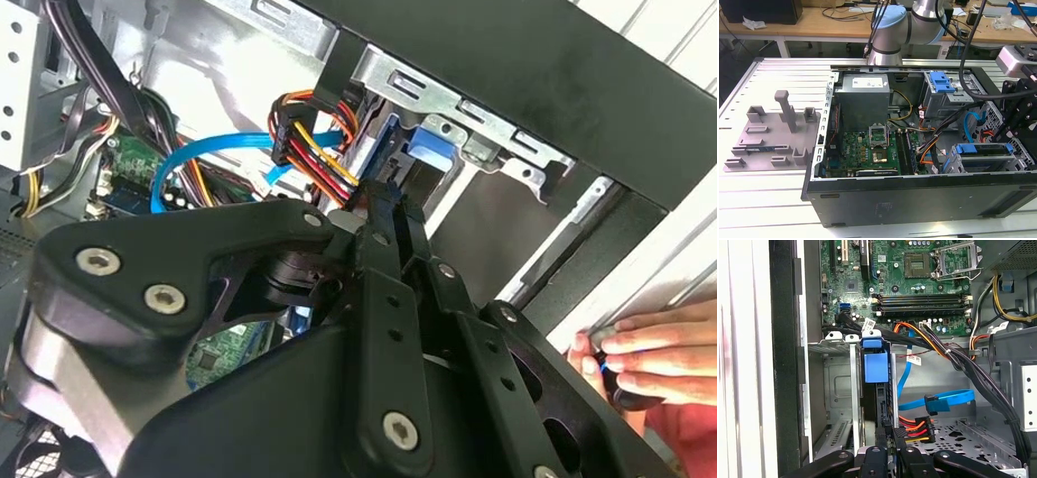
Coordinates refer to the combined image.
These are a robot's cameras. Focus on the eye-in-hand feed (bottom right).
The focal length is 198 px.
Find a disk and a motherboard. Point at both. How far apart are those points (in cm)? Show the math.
Disk: pixel (875, 366), depth: about 18.0 cm
Motherboard: pixel (917, 269), depth: about 32.4 cm
Gap in the image plane: about 17.1 cm
Depth gap = 32.4 - 18.0 = 14.4 cm
Total distance = sqrt(gap in the image plane^2 + depth gap^2) = sqrt(17.1^2 + 14.4^2) = 22.4 cm
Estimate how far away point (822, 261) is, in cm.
32.1
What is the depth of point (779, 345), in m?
0.161
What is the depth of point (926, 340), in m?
0.271
